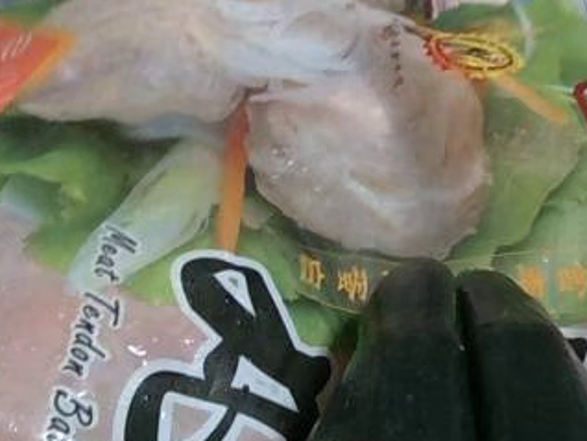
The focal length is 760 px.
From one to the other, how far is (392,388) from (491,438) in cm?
1.0

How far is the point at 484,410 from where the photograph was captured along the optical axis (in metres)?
0.067

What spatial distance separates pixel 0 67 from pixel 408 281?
0.077 m

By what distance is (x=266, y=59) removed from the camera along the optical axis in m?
0.129

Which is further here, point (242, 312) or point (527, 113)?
point (527, 113)

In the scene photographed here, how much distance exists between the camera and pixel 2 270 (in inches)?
3.79

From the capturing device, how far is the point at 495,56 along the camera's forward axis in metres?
0.134

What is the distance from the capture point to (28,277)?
0.097 m

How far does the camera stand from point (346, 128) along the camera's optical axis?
125 mm

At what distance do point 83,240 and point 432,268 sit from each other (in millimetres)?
46

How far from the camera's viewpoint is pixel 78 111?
12.1cm

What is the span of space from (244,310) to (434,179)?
39 millimetres

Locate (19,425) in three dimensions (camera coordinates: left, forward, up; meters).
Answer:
(0.028, 0.083, -0.022)

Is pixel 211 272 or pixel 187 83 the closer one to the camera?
pixel 211 272

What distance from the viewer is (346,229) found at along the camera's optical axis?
0.114m

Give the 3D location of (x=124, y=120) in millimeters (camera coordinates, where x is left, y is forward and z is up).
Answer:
(26, 120, 15)

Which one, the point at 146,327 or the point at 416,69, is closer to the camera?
the point at 146,327

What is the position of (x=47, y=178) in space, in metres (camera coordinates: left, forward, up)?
(0.034, 0.109, 0.006)

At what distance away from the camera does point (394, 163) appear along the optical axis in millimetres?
121

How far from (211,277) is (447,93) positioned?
55mm
